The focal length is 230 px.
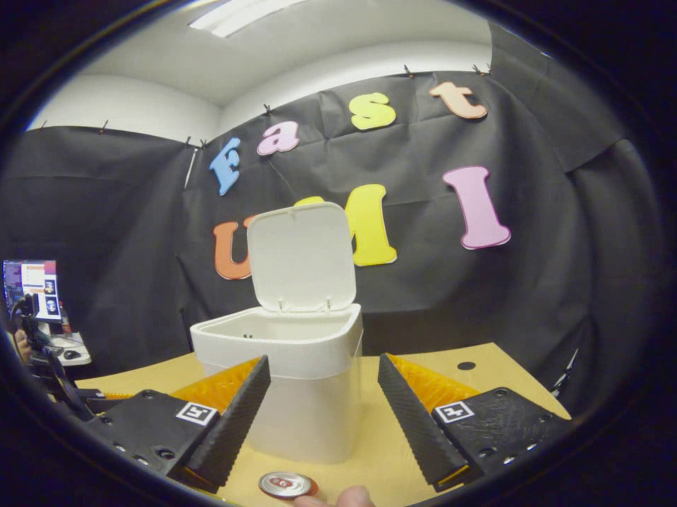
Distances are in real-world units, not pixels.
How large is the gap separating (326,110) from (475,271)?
3.167ft

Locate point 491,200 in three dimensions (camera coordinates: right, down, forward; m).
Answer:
(0.480, -0.193, 0.566)

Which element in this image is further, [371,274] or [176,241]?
[176,241]

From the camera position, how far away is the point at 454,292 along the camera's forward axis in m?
0.61

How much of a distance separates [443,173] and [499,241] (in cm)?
30.9

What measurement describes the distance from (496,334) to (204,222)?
1387 mm

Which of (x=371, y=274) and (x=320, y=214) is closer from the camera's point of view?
(x=320, y=214)

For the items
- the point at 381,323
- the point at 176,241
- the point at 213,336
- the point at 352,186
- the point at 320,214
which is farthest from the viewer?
the point at 176,241

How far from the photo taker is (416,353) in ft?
2.14

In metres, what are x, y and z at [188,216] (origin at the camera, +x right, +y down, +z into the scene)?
(-0.819, -0.242, 1.019)

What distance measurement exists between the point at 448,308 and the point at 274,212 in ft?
1.91

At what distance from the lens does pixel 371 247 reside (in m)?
0.73

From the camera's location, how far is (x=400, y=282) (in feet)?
2.23

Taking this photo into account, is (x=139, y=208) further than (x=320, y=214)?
Yes

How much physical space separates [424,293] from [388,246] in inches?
8.06

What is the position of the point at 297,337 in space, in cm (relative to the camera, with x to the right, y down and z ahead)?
(-7.1, 17.0, 36.9)

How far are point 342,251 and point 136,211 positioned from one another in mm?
1154

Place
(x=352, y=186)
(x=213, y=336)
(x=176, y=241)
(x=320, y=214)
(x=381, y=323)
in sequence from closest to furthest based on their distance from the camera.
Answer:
(x=213, y=336) < (x=320, y=214) < (x=381, y=323) < (x=352, y=186) < (x=176, y=241)

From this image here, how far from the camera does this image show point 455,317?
0.61 meters

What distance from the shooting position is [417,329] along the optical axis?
0.65 meters

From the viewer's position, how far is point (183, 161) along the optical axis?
1059 mm

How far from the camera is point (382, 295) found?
693mm

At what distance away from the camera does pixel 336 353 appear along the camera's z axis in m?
0.19
